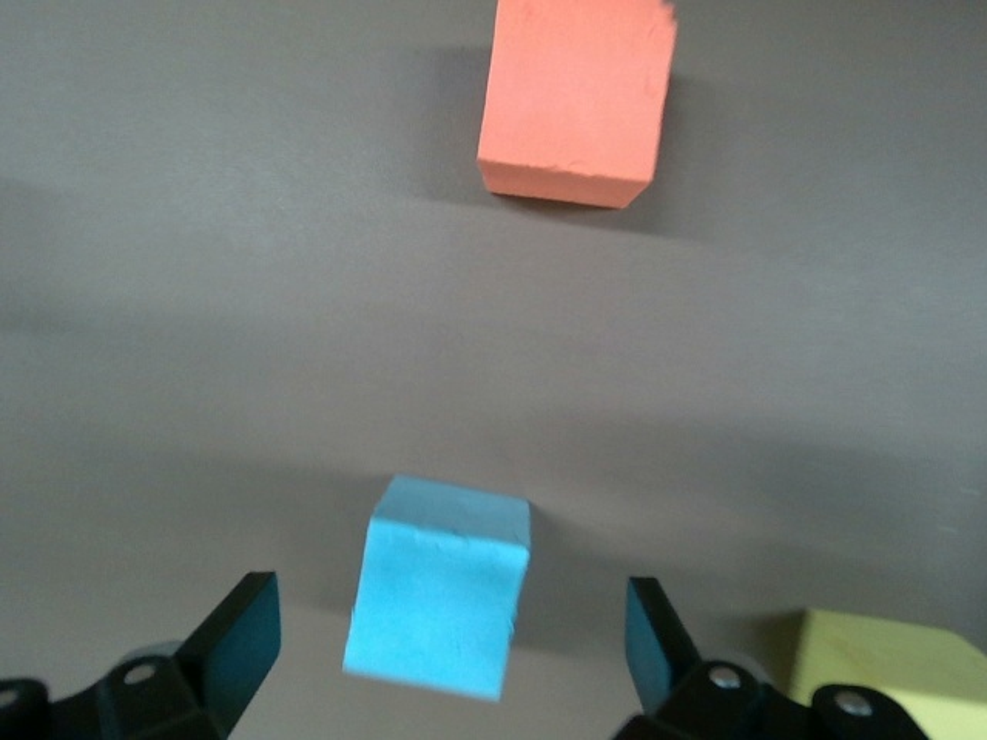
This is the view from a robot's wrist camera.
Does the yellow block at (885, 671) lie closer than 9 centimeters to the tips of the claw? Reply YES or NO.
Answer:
NO
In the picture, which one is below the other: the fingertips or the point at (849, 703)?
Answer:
the point at (849, 703)
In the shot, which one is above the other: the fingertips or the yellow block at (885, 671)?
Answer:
the fingertips
